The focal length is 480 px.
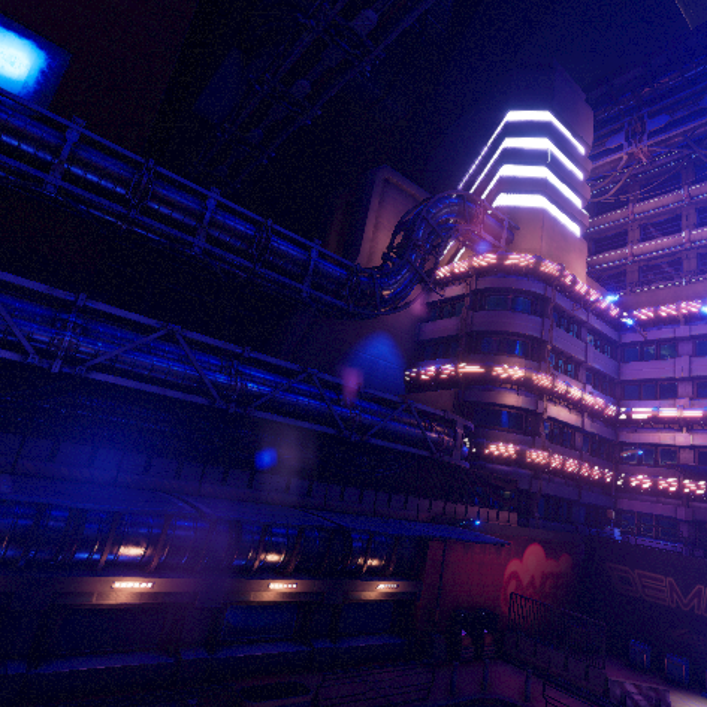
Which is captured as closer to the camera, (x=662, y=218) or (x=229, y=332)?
(x=229, y=332)

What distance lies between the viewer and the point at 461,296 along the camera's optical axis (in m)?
33.3

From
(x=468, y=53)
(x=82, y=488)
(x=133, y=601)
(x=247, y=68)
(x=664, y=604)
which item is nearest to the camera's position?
(x=82, y=488)

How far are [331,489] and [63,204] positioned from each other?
14736 mm

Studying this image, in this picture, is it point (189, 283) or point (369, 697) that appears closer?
point (369, 697)

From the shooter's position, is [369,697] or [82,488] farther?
[369,697]

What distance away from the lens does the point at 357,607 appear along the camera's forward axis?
2086 centimetres

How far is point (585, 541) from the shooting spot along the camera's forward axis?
2972 cm

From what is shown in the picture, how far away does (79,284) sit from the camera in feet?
82.8

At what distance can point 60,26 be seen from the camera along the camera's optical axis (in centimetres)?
2649

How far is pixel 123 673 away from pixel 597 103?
2192 inches

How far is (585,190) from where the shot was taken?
120 ft

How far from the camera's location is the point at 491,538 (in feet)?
62.7

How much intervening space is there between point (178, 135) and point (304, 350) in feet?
91.6

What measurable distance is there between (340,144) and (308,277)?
45.2 meters

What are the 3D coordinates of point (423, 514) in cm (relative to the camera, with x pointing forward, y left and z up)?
(2241, -338, -751)

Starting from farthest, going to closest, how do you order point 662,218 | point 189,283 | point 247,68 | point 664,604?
point 662,218, point 189,283, point 247,68, point 664,604

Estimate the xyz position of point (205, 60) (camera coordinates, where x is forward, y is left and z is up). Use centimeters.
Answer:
(4512, 1365, 2750)

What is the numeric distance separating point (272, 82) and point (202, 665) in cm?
2340

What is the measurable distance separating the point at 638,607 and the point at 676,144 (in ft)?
123

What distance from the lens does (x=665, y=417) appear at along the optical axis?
31525 millimetres

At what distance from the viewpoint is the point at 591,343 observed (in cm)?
3474

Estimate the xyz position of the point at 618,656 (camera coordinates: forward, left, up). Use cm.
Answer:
(2611, -1482, -1686)
